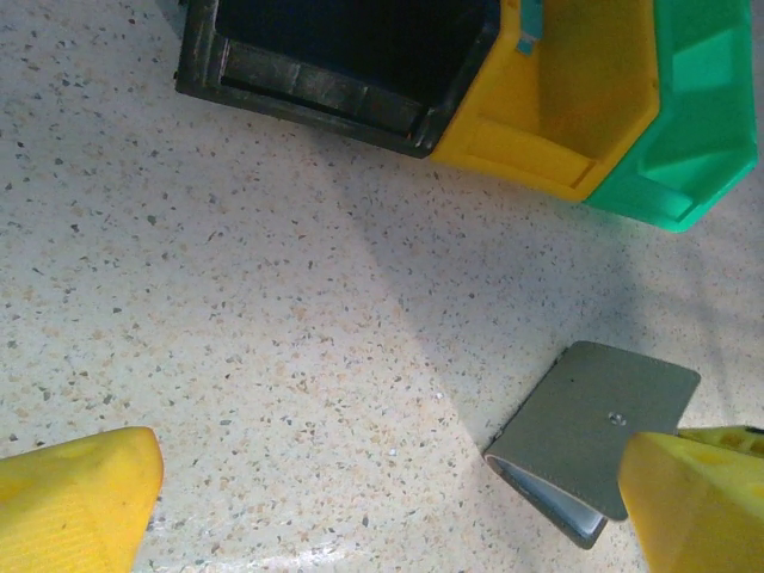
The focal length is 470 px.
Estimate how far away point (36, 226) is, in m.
0.17
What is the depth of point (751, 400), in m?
0.45
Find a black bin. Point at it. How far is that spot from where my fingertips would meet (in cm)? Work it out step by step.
Where the fingertips would meet: at (388, 456), depth ≈ 9.3 cm
Black bin: at (240, 62), depth ≈ 17.9 cm
Forward = object depth - fingertip depth = 17.9 - 9.3 = 8.6 cm
Right of the fingertips ≈ -5.6 cm
Down from the fingertips ≈ -12.1 cm
Total distance = sqrt(forward^2 + right^2 + down^2) = sqrt(8.6^2 + (-5.6)^2 + (-12.1)^2) = 15.9 cm
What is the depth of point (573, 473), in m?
0.24
